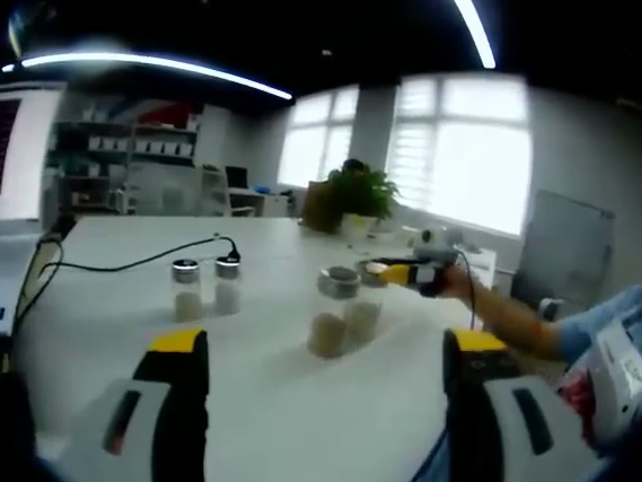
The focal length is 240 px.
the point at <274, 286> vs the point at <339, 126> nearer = point at <274, 286>
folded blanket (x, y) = Not found.
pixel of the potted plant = <357, 194>
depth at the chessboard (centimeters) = Not visible.
